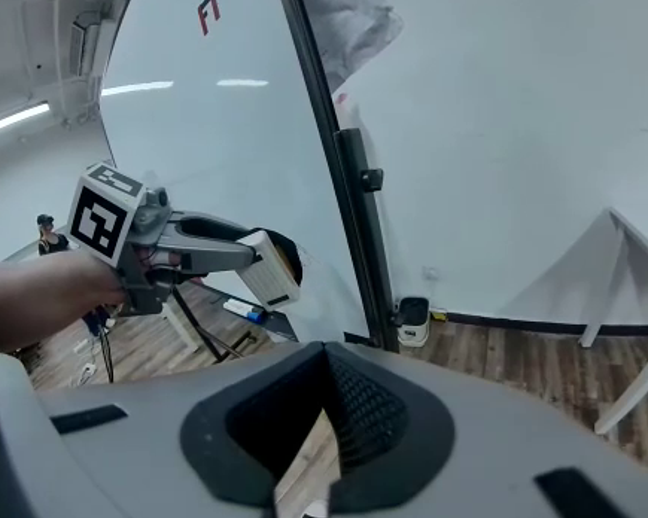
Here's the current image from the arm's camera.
Input: The spot at pixel (143, 264) — depth? Measure in cm. A rough figure will do.
Output: 20cm
Input: Where in the image do you see the eraser, and how far from the camera (in cm)?
Output: (270, 268), 27cm
